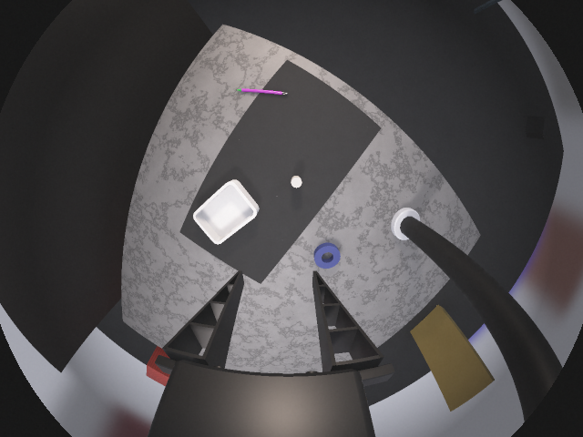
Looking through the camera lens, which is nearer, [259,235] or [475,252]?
[259,235]

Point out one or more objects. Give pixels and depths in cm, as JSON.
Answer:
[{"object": "cylinder", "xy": [296, 181], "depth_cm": 40.6}, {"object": "pen", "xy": [263, 91], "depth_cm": 36.6}, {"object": "tray", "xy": [226, 211], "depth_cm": 46.2}]

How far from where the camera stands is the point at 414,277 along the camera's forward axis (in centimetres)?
54.1

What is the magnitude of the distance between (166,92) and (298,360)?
113.6cm

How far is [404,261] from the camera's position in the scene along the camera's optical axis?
51.9 cm

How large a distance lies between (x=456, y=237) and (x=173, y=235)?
3.014ft

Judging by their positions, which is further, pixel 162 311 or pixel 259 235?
pixel 162 311

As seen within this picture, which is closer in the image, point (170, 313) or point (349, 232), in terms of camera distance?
point (349, 232)

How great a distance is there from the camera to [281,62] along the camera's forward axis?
347mm

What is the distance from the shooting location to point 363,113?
38.7 centimetres

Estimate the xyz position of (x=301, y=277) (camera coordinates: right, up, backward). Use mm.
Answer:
(27, -166, -529)

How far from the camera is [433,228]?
1.585 ft

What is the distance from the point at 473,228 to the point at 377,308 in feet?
1.542

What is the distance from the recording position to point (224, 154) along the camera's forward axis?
41.9 cm

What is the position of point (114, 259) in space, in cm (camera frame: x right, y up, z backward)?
(-80.4, -18.4, -59.9)

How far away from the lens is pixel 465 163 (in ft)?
3.649

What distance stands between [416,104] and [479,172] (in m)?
0.930

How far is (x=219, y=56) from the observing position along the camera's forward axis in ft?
1.100
